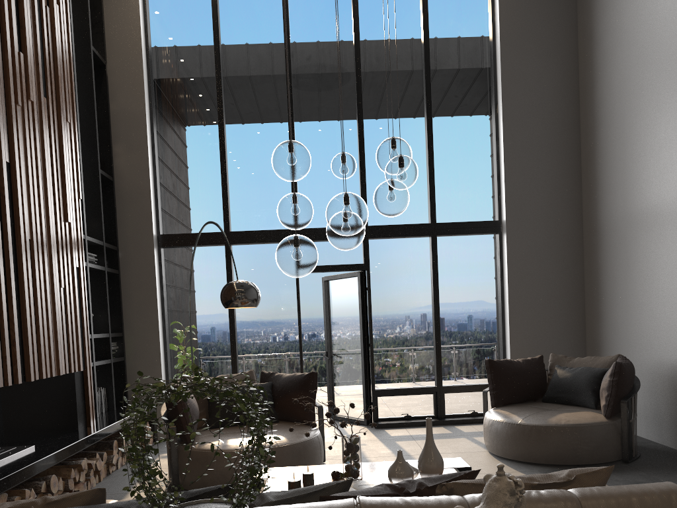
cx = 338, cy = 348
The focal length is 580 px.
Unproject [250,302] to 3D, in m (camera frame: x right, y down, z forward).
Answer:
(-0.69, -0.36, 4.51)

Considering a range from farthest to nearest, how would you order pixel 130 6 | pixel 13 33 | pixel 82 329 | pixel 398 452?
pixel 130 6 > pixel 82 329 > pixel 13 33 > pixel 398 452

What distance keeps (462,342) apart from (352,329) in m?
1.43

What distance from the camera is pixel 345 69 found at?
23.6ft

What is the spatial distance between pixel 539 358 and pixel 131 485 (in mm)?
4270

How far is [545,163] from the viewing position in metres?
7.07

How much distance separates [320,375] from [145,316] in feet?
17.8

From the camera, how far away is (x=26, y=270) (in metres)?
4.43

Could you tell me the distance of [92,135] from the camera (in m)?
6.41

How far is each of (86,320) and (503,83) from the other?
5.50 metres

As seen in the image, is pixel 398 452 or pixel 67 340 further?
pixel 67 340

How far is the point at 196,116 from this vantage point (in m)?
7.18

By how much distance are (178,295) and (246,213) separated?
1336mm

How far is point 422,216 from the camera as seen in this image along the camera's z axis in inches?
288

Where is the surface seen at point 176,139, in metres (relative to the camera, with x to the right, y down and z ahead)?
(-2.01, -2.59, 7.18)

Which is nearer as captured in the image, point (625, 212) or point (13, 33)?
point (13, 33)

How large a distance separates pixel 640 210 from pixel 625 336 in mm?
1328

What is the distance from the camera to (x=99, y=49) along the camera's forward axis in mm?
6803

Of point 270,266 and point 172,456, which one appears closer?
point 172,456

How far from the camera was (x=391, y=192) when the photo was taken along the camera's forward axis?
3672mm

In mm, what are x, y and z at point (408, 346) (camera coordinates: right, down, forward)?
(899, -25, 7386)

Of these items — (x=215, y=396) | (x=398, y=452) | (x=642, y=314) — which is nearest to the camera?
(x=215, y=396)

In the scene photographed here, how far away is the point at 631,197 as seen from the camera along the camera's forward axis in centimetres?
600
